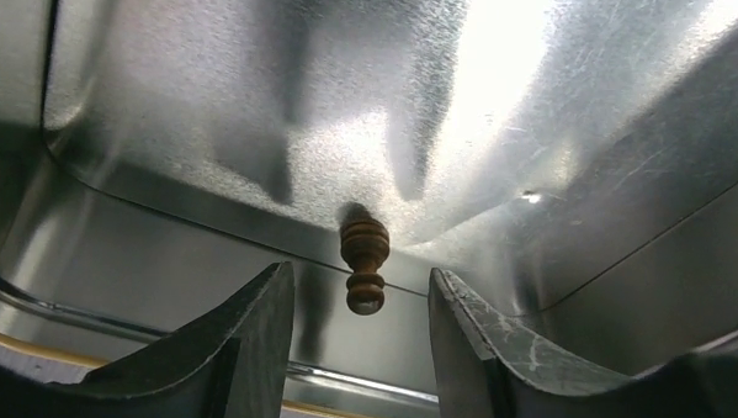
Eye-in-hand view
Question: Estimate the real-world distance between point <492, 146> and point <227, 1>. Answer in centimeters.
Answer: ~8 centimeters.

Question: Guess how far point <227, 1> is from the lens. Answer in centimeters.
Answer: ~12 centimeters.

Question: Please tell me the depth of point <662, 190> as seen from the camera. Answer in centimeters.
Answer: ~17 centimeters.

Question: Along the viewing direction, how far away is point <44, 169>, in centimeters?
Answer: ~14 centimeters.

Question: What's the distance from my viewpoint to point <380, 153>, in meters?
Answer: ~0.15 meters.

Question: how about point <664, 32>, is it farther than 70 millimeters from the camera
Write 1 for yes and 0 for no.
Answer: 1

